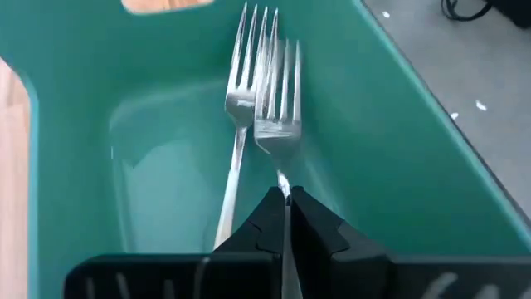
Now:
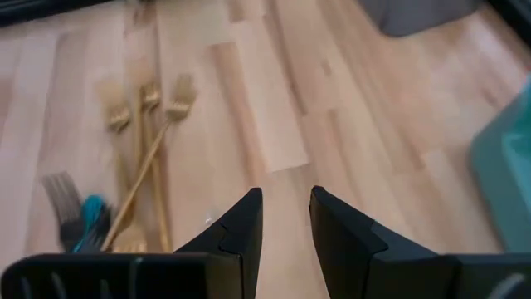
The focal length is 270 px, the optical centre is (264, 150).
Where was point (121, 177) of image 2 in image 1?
out of view
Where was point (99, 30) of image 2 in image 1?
out of view
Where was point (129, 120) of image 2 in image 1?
out of view
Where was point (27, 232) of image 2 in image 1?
out of view
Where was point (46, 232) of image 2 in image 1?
out of view
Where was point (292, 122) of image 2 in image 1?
out of view
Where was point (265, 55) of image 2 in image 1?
out of view
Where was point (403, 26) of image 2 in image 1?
out of view
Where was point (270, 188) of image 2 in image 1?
out of view
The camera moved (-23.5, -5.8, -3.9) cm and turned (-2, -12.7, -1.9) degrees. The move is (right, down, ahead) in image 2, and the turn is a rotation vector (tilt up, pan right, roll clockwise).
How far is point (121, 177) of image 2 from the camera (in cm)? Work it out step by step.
In image 1: out of view, so can't triangulate
Depth ≈ 26.2 cm
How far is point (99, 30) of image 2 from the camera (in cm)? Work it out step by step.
In image 1: out of view, so can't triangulate
Depth ≈ 35.5 cm
